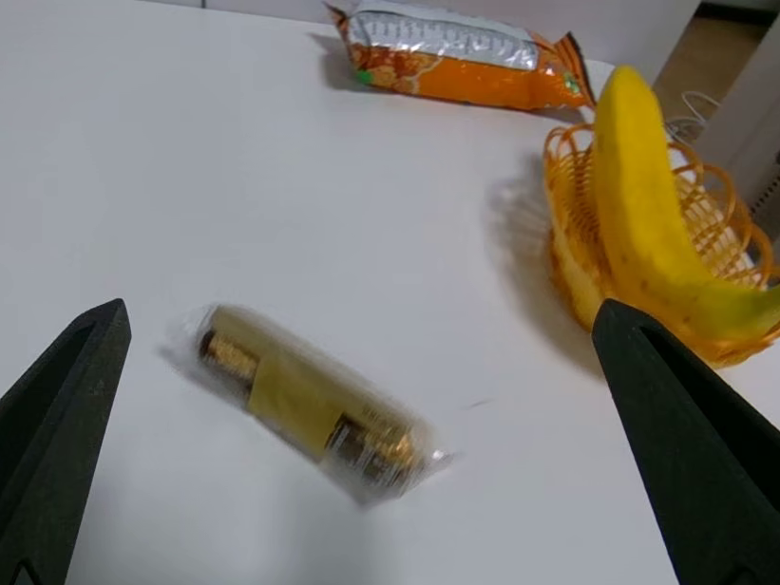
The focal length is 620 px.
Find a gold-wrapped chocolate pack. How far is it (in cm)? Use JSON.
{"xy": [312, 400], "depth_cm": 25.0}
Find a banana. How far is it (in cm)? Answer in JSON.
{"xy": [666, 283], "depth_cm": 27.4}
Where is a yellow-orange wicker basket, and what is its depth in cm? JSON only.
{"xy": [730, 240], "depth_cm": 34.8}
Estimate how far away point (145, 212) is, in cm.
36.5
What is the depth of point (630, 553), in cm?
26.1
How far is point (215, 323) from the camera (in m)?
0.269
